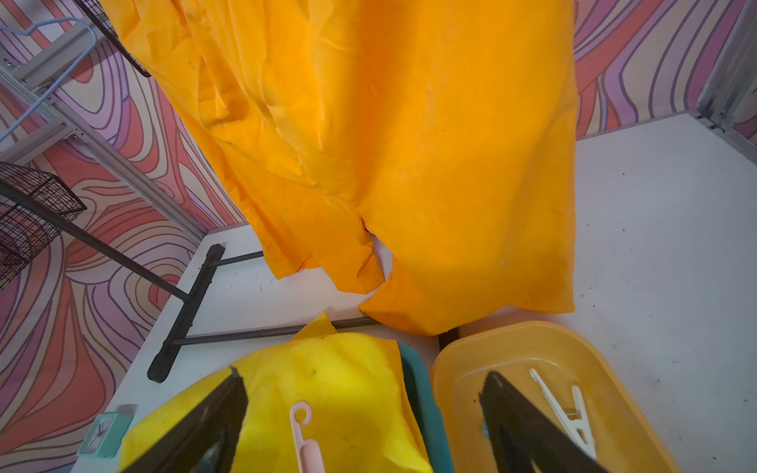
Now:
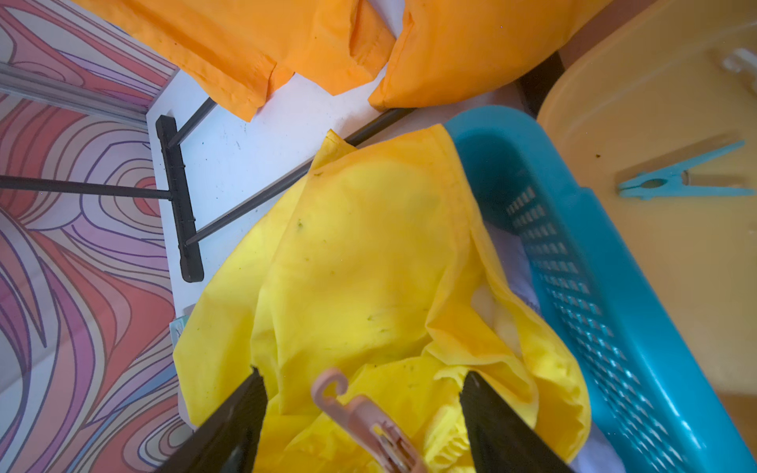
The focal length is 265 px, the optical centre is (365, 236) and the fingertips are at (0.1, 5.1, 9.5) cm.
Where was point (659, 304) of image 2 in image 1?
out of view
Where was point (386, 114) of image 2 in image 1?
[365, 318]
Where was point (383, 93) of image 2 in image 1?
[367, 306]
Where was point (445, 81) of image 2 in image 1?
[399, 318]
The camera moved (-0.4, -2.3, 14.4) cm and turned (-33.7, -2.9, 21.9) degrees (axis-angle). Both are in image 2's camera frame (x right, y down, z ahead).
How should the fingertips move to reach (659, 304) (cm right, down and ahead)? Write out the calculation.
In image 1: out of view, so can't triangulate
Estimated depth ≈ 10.8 cm
Right of the camera ≈ 12.0 cm
Down from the camera ≈ 2.6 cm
Offset = (right, down, depth) − fingertips = (12.0, 2.6, 10.8) − (0.1, 5.1, 9.5) = (11.9, -2.5, 1.3) cm
Would the fingertips close on that exact spot? no
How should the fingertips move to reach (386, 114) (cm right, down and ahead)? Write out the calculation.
In image 1: (365, 318)
Lens distortion: small, but non-square pixels can throw off triangulation
Estimated depth ≈ 27.2 cm
Right of the camera ≈ 2.1 cm
Down from the camera ≈ -11.7 cm
Offset = (right, down, depth) − fingertips = (2.1, -11.7, 27.2) − (0.1, 5.1, 9.5) = (2.0, -16.8, 17.7) cm
Would the fingertips close on that exact spot? no
